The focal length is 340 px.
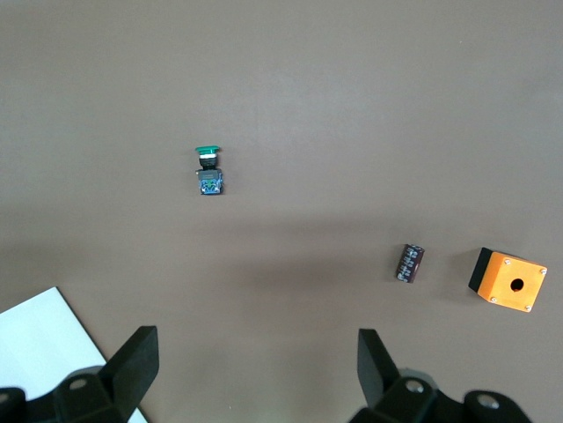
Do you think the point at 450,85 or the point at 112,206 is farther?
the point at 112,206

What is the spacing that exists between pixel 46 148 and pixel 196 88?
0.926 ft

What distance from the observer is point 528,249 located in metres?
0.584

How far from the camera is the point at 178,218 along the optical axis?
1.943ft

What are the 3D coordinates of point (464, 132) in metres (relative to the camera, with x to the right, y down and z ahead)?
(0.296, -0.132, 0.556)

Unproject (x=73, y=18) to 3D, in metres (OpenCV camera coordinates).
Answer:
(-0.340, -0.315, 0.545)

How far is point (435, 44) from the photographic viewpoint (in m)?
0.535

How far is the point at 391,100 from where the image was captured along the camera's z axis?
1.808 feet

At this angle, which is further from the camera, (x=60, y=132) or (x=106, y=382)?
(x=60, y=132)

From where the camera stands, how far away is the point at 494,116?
1.806 feet

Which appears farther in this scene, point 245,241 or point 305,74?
point 245,241

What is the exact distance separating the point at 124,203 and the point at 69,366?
0.940 ft

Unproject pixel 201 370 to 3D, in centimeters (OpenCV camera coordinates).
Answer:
(-15.4, 29.6, 63.7)

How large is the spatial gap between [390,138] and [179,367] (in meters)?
0.561

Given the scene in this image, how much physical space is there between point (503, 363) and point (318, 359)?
0.340 m

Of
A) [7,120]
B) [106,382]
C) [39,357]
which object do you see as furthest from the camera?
[7,120]

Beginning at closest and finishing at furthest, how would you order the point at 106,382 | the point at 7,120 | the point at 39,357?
1. the point at 106,382
2. the point at 39,357
3. the point at 7,120

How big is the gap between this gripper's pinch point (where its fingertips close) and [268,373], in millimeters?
528

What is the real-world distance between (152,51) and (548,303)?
2.641 ft

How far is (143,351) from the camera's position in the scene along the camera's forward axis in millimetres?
135

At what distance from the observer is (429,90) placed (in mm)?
547

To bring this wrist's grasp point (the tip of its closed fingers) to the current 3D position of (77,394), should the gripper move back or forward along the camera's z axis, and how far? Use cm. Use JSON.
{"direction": "back", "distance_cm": 6.2}

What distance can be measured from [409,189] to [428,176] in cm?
3.8

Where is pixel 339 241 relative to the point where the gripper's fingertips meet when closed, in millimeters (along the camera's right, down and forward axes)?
(108, -10, 427)

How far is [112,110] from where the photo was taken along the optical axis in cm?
56.7

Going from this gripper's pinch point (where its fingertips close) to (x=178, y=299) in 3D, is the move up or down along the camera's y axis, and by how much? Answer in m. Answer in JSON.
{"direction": "down", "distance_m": 0.096}

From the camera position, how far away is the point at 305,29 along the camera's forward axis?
0.538m
